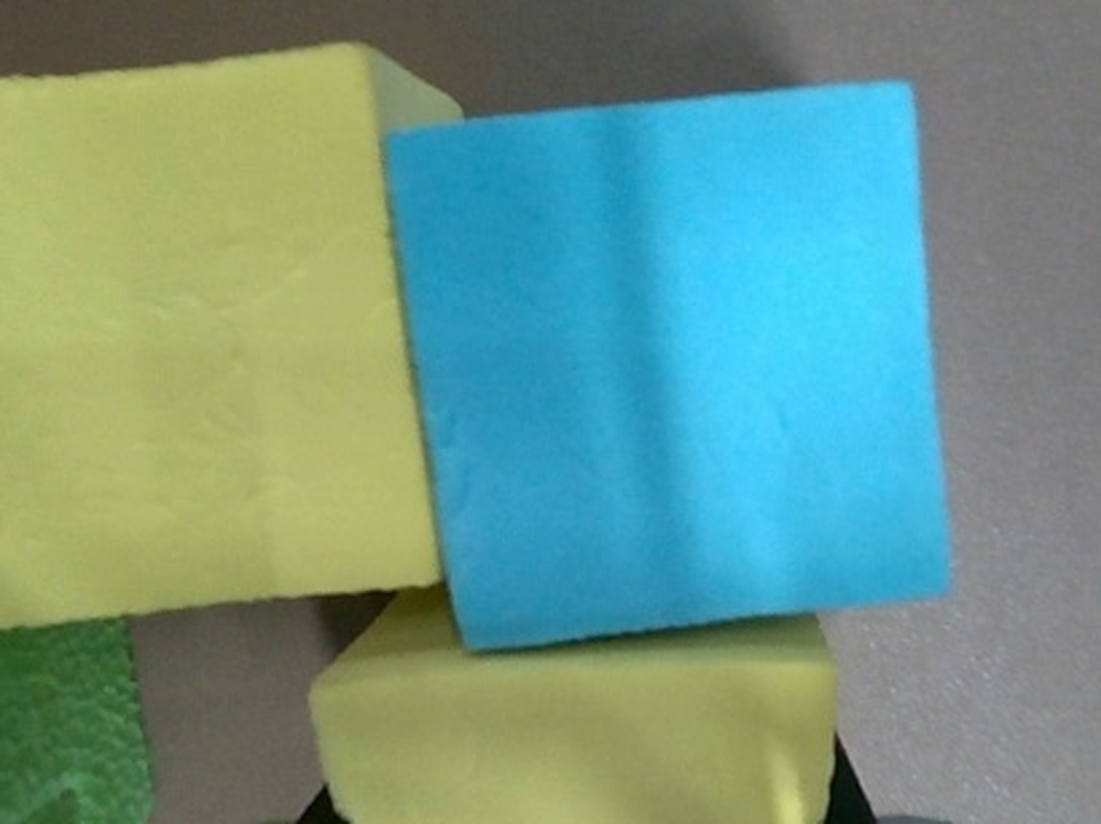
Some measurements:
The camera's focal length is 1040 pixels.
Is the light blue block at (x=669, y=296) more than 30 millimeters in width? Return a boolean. True
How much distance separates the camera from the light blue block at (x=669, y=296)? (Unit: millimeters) Its depth is about 118 millimeters.
